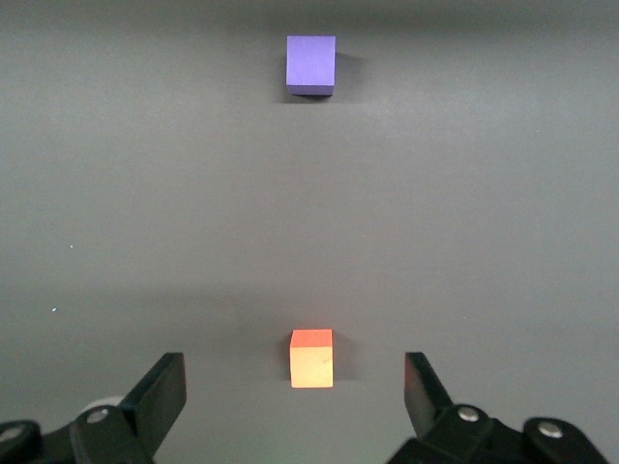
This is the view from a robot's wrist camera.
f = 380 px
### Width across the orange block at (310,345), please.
Approximately 6.0 centimeters.

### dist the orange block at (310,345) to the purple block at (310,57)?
I'd say 39.3 centimeters.

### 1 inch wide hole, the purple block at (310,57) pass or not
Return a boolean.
false

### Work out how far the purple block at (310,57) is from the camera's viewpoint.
Depth: 47.4 centimeters.

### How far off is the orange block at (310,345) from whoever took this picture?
Roughly 54.2 centimeters.

